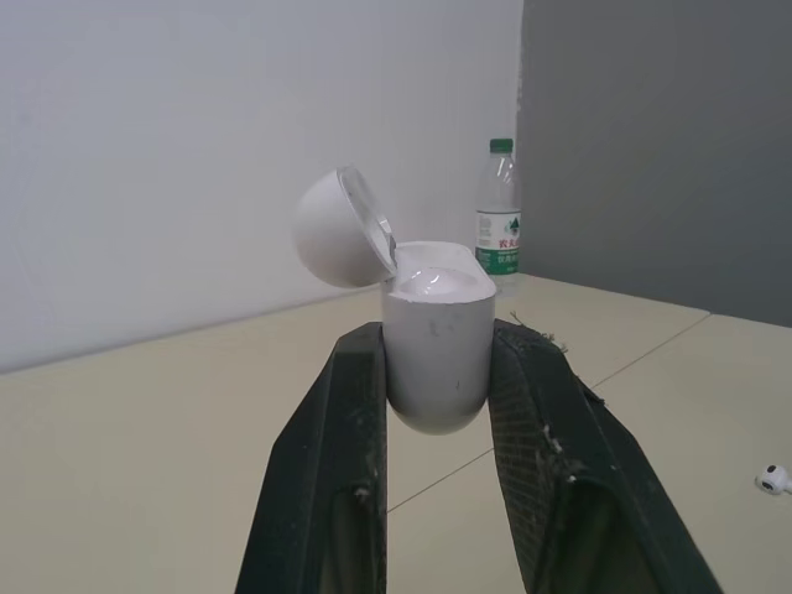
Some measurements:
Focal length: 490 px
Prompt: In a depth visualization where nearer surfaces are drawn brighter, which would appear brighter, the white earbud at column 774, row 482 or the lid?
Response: The lid.

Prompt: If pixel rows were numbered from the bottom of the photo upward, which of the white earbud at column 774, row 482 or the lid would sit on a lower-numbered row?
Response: The white earbud.

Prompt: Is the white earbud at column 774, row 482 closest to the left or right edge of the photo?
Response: Right.

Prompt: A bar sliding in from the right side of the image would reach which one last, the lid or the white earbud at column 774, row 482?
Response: The lid.

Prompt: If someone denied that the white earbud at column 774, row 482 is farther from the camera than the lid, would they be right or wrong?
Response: Wrong.

